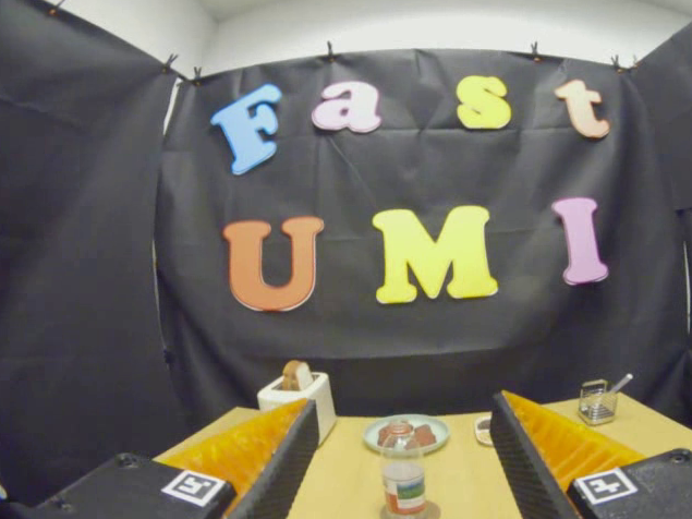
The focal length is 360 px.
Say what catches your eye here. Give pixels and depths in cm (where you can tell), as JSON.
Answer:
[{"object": "small dark dish", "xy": [482, 430]}, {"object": "clear holder", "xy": [597, 400]}, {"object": "small white box", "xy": [323, 401]}, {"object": "round brown coaster", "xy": [423, 515], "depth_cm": 38.5}, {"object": "pale plate", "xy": [436, 427], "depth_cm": 68.2}]

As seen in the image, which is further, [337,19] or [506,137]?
[337,19]

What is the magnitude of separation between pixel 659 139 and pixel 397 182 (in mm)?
1032

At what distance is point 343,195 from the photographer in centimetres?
104.9

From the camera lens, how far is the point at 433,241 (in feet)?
3.224

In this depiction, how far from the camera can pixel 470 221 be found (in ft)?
3.203

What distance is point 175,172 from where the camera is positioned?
112.0cm

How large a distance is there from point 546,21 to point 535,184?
1.112 m

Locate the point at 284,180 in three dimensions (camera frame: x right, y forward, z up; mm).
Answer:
(-197, 1089, 282)

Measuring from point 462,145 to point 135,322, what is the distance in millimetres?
1193

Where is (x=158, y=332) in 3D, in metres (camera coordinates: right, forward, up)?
(-0.617, 1.025, -0.260)

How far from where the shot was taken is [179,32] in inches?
52.80

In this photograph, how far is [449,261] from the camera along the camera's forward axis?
0.966m

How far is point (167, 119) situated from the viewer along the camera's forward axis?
3.794 ft

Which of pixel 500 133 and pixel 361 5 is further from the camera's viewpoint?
pixel 361 5

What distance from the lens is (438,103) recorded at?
1048 millimetres

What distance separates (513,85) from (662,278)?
0.930 m

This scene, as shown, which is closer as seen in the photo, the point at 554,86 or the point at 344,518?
the point at 344,518
